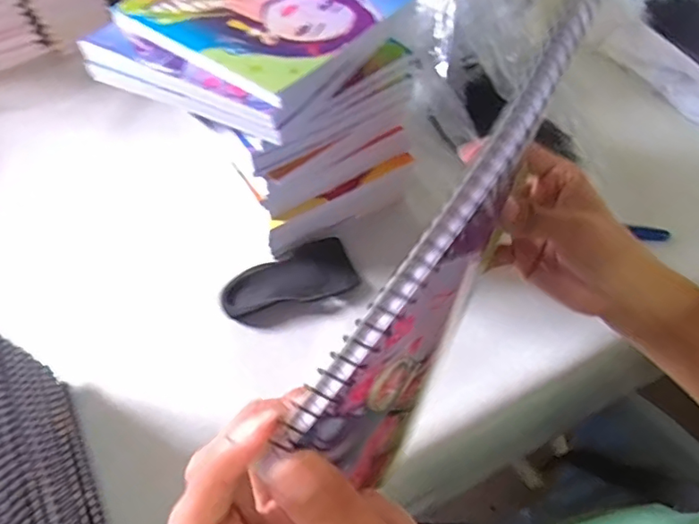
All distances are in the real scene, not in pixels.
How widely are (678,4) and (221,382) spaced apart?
650mm

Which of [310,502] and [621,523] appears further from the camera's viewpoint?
[621,523]

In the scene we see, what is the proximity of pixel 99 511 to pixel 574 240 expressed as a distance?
375mm

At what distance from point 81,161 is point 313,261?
0.32m

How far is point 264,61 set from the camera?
384 millimetres

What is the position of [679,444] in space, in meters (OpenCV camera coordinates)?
(0.328, 0.181, 0.531)

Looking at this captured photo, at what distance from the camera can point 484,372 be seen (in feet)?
1.43

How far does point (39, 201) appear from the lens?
625 mm

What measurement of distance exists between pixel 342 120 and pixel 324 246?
0.13 meters

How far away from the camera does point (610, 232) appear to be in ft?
1.03

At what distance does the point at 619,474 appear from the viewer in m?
0.51

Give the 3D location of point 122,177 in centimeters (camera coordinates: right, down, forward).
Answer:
(-24.9, -9.4, 63.2)

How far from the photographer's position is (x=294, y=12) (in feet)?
1.37

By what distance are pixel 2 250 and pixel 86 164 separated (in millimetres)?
129

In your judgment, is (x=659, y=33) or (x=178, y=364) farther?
(x=659, y=33)

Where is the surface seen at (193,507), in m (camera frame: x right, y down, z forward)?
(-0.044, 0.070, 0.162)

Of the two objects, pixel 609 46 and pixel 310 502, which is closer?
pixel 310 502

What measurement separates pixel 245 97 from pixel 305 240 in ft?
0.53

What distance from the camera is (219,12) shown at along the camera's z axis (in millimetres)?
434

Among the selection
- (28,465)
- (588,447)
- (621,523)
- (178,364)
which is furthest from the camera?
(588,447)

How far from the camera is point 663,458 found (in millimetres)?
519

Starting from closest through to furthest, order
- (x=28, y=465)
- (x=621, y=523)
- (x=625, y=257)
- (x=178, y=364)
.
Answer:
(x=625, y=257)
(x=28, y=465)
(x=621, y=523)
(x=178, y=364)

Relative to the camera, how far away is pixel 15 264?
57.7 centimetres
